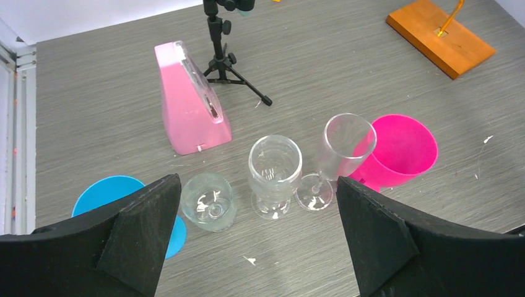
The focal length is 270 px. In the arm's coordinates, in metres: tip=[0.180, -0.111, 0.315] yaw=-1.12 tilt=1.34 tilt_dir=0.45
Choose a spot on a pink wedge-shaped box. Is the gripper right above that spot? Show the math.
Pink wedge-shaped box: at (194, 117)
Going straight down, the gripper lands at: (258, 247)
Error right in the picture ≈ -0.101 m
Error up in the picture ≈ 0.180 m
Picture right, in the arm's axes = (cos(yaw), sin(yaw)) = (cos(-1.12), sin(-1.12)) = (0.436, -0.900)
Picture up, in the arm's axes = (-sin(yaw), cos(yaw)) = (0.900, 0.436)
Move = error right * picture right + error up * picture up = -0.101 * (0.436, -0.900) + 0.180 * (0.900, 0.436) = (0.118, 0.169) m
Target = tip + move = (0.180, -0.111) + (0.118, 0.169) = (0.298, 0.058) m
Distance to move = sqrt(0.118^2 + 0.169^2) = 0.206 m
Lined up (within 0.02 m)? 0.206 >= 0.02, so no
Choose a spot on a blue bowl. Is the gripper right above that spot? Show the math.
Blue bowl: at (115, 187)
Going straight down, the gripper lands at: (258, 247)
Error right in the picture ≈ -0.168 m
Error up in the picture ≈ 0.050 m
Picture right, in the arm's axes = (cos(yaw), sin(yaw)) = (cos(-1.12), sin(-1.12)) = (0.436, -0.900)
Picture up, in the arm's axes = (-sin(yaw), cos(yaw)) = (0.900, 0.436)
Move = error right * picture right + error up * picture up = -0.168 * (0.436, -0.900) + 0.050 * (0.900, 0.436) = (-0.028, 0.173) m
Target = tip + move = (0.180, -0.111) + (-0.028, 0.173) = (0.152, 0.062) m
Distance to move = sqrt((-0.028)^2 + 0.173^2) = 0.175 m
Lined up (within 0.02 m)? 0.175 >= 0.02, so no
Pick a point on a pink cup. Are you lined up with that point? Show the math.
Pink cup: at (403, 156)
Going straight down, the gripper lands at: (258, 247)
Error right in the picture ≈ 0.199 m
Error up in the picture ≈ 0.105 m
Picture right, in the arm's axes = (cos(yaw), sin(yaw)) = (cos(-1.12), sin(-1.12)) = (0.436, -0.900)
Picture up, in the arm's axes = (-sin(yaw), cos(yaw)) = (0.900, 0.436)
Move = error right * picture right + error up * picture up = 0.199 * (0.436, -0.900) + 0.105 * (0.900, 0.436) = (0.181, -0.133) m
Target = tip + move = (0.180, -0.111) + (0.181, -0.133) = (0.361, -0.244) m
Distance to move = sqrt(0.181^2 + (-0.133)^2) = 0.225 m
Lined up (within 0.02 m)? 0.225 >= 0.02, so no
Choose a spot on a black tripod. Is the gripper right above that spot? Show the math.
Black tripod: at (223, 61)
Going straight down, the gripper lands at: (258, 247)
Error right in the picture ≈ -0.067 m
Error up in the picture ≈ 0.316 m
Picture right, in the arm's axes = (cos(yaw), sin(yaw)) = (cos(-1.12), sin(-1.12)) = (0.436, -0.900)
Picture up, in the arm's axes = (-sin(yaw), cos(yaw)) = (0.900, 0.436)
Move = error right * picture right + error up * picture up = -0.067 * (0.436, -0.900) + 0.316 * (0.900, 0.436) = (0.255, 0.198) m
Target = tip + move = (0.180, -0.111) + (0.255, 0.198) = (0.435, 0.087) m
Distance to move = sqrt(0.255^2 + 0.198^2) = 0.323 m
Lined up (within 0.02 m)? 0.323 >= 0.02, so no
